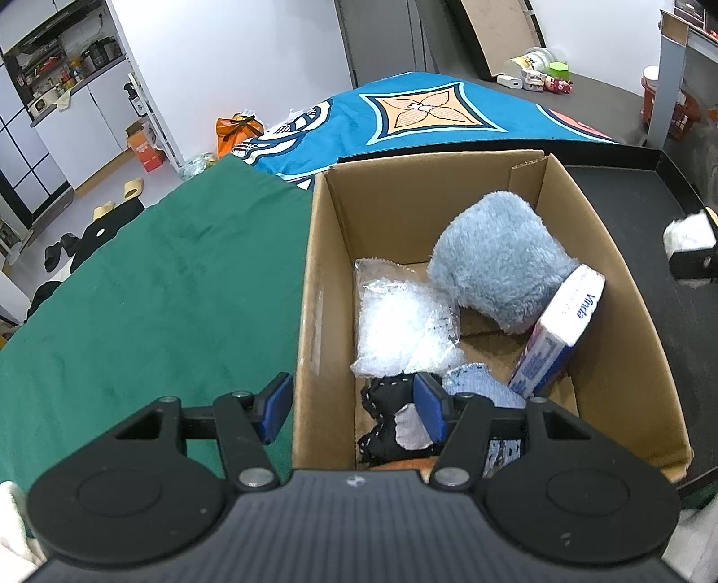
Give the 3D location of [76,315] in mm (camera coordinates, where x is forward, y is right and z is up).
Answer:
(328, -363, -20)

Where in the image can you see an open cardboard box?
(324, 250)

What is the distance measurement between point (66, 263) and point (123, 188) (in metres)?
0.580

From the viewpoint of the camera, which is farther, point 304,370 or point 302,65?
point 302,65

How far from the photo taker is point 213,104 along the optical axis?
109.3cm

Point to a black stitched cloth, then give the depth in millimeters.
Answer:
(385, 413), 155 millimeters

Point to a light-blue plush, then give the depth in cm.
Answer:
[497, 261], 15.0 cm

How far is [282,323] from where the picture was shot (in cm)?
26.3

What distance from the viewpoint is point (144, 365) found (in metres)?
0.264

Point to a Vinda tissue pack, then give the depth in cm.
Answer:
[556,332], 11.9 cm

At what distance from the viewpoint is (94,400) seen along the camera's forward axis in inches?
9.89

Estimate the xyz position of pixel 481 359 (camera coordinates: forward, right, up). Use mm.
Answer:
(201, 82, -38)

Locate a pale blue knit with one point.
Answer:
(476, 385)

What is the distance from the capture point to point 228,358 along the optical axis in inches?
9.98

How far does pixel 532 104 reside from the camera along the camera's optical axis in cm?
39.2

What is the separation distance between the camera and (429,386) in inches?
4.77

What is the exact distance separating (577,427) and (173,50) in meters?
1.442

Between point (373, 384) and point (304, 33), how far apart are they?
154.8 centimetres

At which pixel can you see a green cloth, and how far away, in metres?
[157,286], 0.324 metres

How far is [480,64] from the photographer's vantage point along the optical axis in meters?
0.549

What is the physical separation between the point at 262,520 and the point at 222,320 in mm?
253

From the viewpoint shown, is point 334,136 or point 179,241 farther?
point 334,136

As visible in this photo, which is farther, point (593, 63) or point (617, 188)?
point (593, 63)
